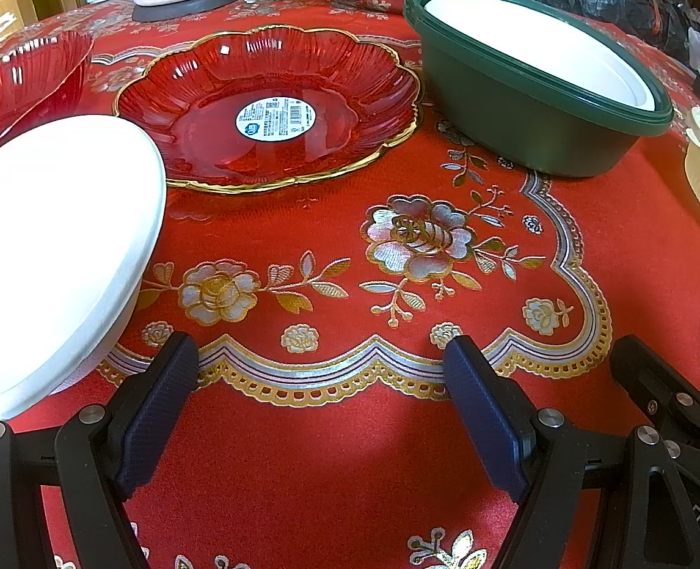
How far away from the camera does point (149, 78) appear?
169 mm

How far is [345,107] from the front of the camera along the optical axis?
19.2cm

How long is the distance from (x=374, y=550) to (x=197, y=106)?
227 millimetres

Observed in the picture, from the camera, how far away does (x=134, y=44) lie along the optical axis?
25.1 cm

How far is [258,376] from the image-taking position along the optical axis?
0.387 feet

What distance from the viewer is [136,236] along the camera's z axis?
0.088 metres

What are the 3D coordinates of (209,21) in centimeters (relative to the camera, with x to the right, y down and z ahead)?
(-13.1, -24.8, 27.6)

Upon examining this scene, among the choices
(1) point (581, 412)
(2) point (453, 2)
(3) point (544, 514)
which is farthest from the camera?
(2) point (453, 2)

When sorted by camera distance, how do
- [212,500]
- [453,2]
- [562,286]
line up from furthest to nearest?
1. [453,2]
2. [562,286]
3. [212,500]

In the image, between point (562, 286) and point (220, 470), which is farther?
point (562, 286)

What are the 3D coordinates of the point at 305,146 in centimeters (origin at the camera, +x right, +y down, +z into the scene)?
(-2.1, -6.7, 17.4)

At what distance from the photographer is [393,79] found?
0.179 m

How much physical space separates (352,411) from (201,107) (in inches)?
7.14

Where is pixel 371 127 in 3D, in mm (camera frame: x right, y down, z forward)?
(11, -76, 173)

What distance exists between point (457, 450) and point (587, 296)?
9.0 centimetres

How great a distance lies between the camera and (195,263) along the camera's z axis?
0.137 metres

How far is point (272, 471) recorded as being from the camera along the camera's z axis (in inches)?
4.05

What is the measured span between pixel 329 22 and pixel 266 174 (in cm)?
20.7

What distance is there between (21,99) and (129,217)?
10.27 inches

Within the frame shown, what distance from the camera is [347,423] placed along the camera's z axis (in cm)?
11.3

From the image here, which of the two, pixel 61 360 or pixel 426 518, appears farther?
pixel 426 518

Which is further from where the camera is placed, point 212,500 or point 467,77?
point 467,77

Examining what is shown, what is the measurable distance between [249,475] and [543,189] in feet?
0.605
